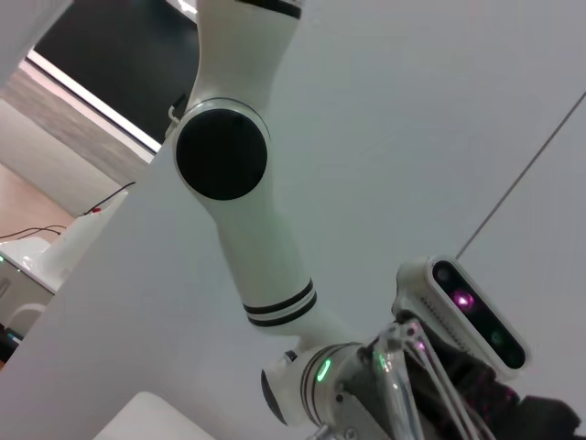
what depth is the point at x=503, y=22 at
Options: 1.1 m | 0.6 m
0.6 m
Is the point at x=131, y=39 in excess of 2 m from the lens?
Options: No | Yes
Yes
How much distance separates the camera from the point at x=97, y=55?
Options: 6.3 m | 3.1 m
3.1 m
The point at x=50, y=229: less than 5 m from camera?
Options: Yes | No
Yes
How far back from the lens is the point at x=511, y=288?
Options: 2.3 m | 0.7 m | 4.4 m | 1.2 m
0.7 m
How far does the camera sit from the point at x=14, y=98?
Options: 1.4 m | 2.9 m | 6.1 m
2.9 m
